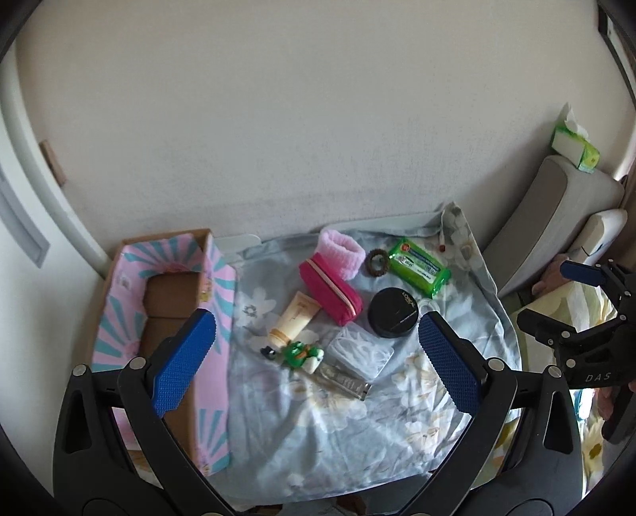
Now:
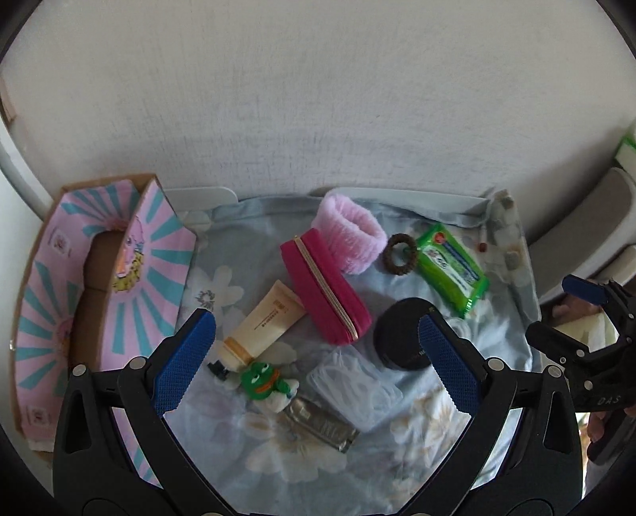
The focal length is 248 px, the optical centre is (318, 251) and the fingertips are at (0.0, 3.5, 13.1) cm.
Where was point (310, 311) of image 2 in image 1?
[324, 306]
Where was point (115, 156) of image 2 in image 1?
[167, 217]
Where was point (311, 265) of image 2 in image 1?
[321, 274]
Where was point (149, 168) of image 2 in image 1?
[196, 225]
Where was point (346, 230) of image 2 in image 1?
[338, 251]
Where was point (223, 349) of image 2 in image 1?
[270, 337]
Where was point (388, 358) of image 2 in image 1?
[380, 328]
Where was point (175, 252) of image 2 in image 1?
[225, 281]
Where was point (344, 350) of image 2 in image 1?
[348, 328]
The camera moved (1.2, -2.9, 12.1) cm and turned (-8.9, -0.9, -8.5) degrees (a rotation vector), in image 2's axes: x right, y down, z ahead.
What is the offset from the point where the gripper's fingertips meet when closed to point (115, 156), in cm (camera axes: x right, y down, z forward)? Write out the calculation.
In image 1: (167, 217)
Lens distortion: too large to triangulate
Depth by eye ≈ 17.0 cm
Right of the camera ≈ -20.1 cm
Down from the camera ≈ -9.4 cm
From the fingertips = (right, down, depth) - fingertips = (-20.1, -9.4, 17.0) - (0.0, 3.5, 13.1) = (-20.1, -12.9, 3.9) cm
Would the fingertips close on that exact spot? no
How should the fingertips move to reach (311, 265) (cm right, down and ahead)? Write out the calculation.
In image 1: (321, 274)
Lens distortion: small
Without the rotation = (321, 274) rotated by (8.9, 0.9, 8.5) degrees = (324, 236)
Parallax in y = 236 - 265 = -29 px
Pixels from centre = 236 - 251 = -15 px
Depth = (focal length * move down - pixels from centre * move ahead) / parallax = (248 * (-2.9) - (-15) * 12.1) / (-29) = (-719.2 - (-181.5)) / (-29) = -537.7 / (-29) = 18.5 cm
Right of the camera = (x - centre x) * depth / focal length = (311 - 318) * 18.5 / 248 = -0.5 cm
Down from the camera = (y - centre y) * depth / focal length = (265 - 251) * 18.5 / 248 = 1.0 cm
From the fingertips = (right, down, depth) - fingertips = (-0.5, 1.0, 18.5) - (0.0, 3.5, 13.1) = (-0.5, -2.5, 5.4) cm
Would the fingertips close on that exact spot? no
